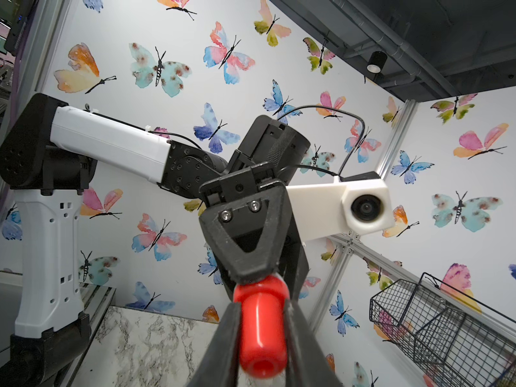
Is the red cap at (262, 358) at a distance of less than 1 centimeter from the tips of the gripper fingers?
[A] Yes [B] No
B
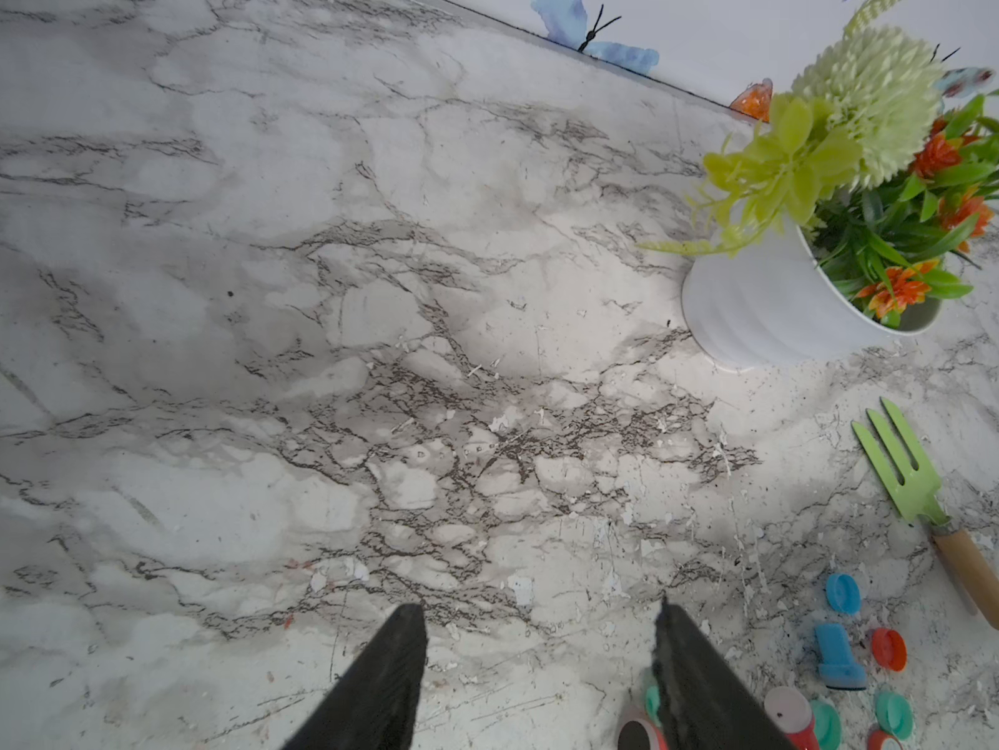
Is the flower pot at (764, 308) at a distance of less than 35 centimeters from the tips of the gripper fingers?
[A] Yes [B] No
A
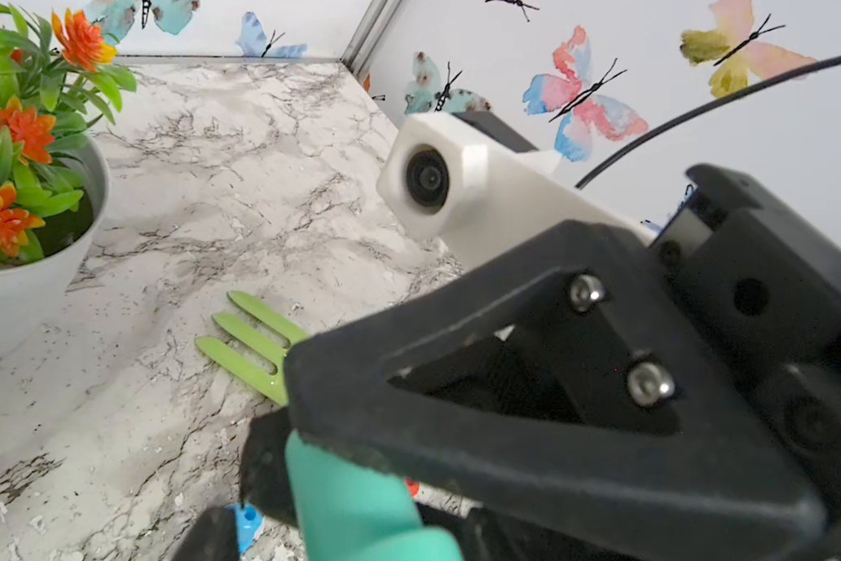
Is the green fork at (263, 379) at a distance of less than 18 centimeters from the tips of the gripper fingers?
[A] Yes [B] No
B
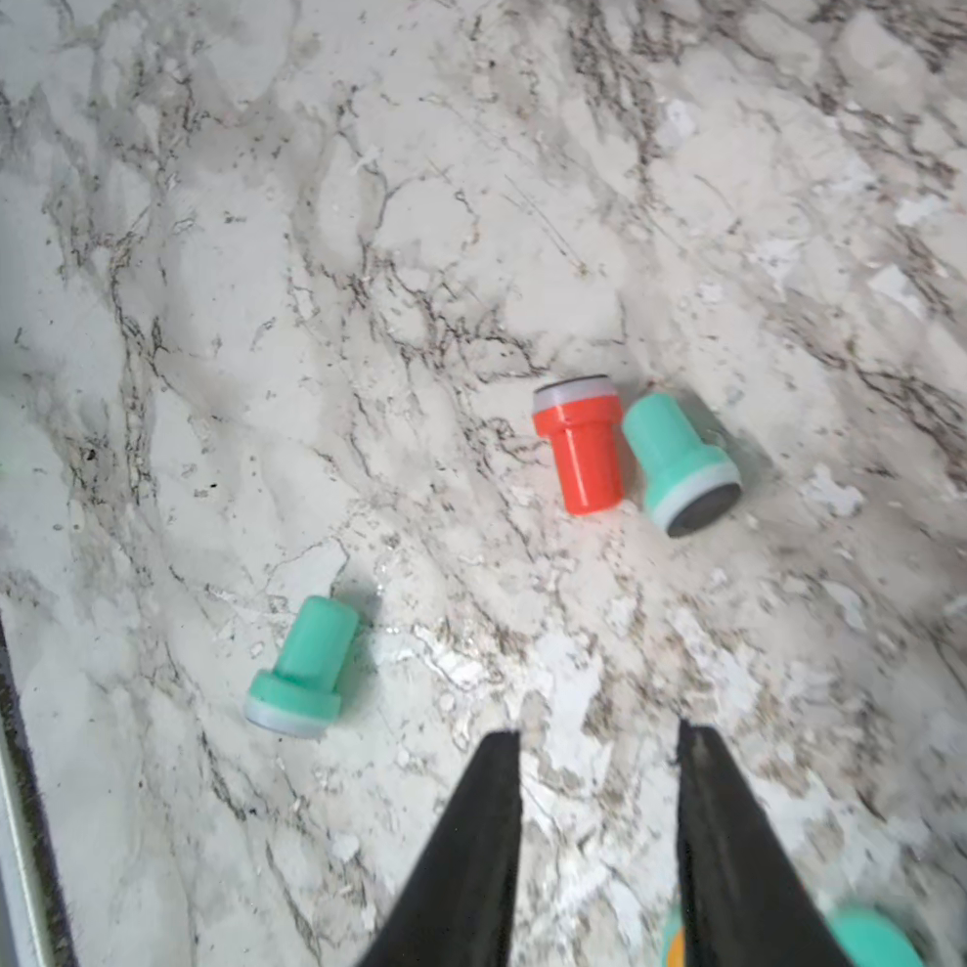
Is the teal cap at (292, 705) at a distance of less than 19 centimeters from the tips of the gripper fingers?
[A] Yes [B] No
A
